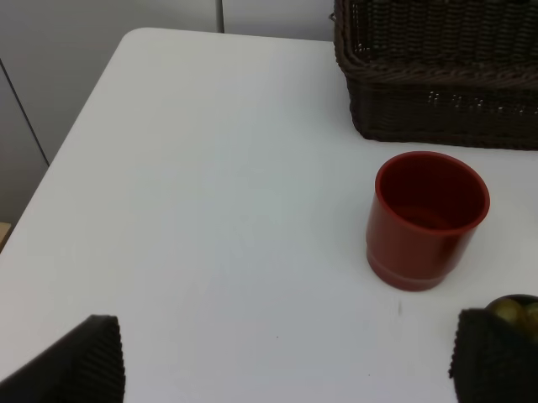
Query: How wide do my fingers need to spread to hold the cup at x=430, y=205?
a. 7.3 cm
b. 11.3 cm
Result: a
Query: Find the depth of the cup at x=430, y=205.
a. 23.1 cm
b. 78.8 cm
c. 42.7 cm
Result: c
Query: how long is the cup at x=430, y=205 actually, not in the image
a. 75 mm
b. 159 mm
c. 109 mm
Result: c
